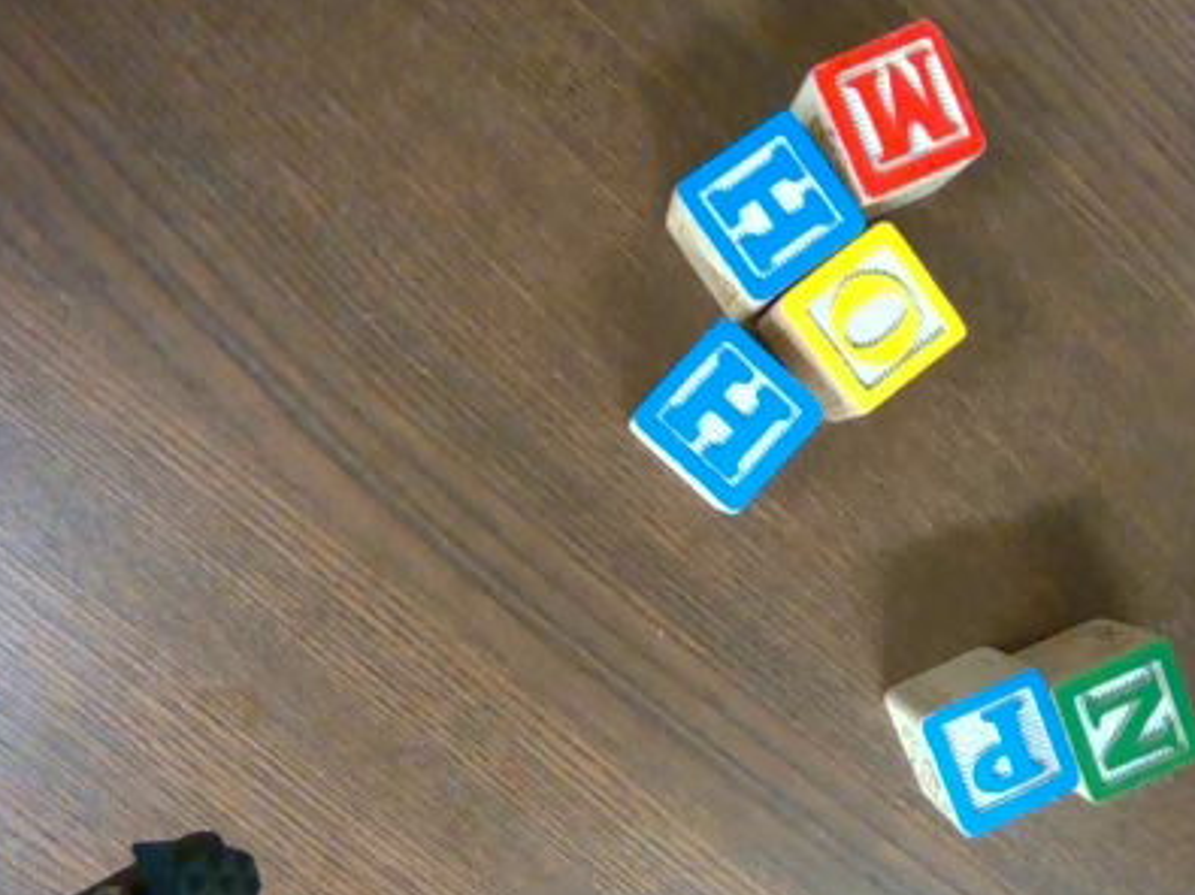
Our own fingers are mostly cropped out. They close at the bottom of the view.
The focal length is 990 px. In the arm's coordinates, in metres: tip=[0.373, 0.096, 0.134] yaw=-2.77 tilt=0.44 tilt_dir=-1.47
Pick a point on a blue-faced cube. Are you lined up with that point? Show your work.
Blue-faced cube: at (727, 418)
Spot straight below the gripper: (659, 660)
Error right in the image ≈ 0.012 m
Error up in the image ≈ 0.055 m
Image right, in the arm's axes = (cos(yaw), sin(yaw)) = (cos(-2.77), sin(-2.77)) = (-0.932, -0.363)
Image up, in the arm's axes = (-sin(yaw), cos(yaw)) = (0.363, -0.932)
Move = error right × image right + error up × image up = 0.012 × (-0.932, -0.363) + 0.055 × (0.363, -0.932) = (0.009, -0.056) m
New position = tip + move = (0.373, 0.096) + (0.009, -0.056) = (0.382, 0.040) m
Length of the move = √(0.009² + (-0.056)²) = 0.057 m
Lined up (within 0.02 m)? 0.057 ≥ 0.02, so no
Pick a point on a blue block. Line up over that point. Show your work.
Blue block: at (996, 736)
Spot straight below the gripper: (659, 660)
Error right in the image ≈ 0.072 m
Error up in the image ≈ -0.013 m
Image right, in the arm's axes = (cos(yaw), sin(yaw)) = (cos(-2.77), sin(-2.77)) = (-0.932, -0.363)
Image up, in the arm's axes = (-sin(yaw), cos(yaw)) = (0.363, -0.932)
Move = error right × image right + error up × image up = 0.072 × (-0.932, -0.363) + (-0.013) × (0.363, -0.932) = (-0.072, -0.014) m
New position = tip + move = (0.373, 0.096) + (-0.072, -0.014) = (0.301, 0.082) m
Length of the move = √((-0.072)² + (-0.014)²) = 0.073 m
Lined up before the move (within 0.02 m)? 0.073 ≥ 0.02, so no
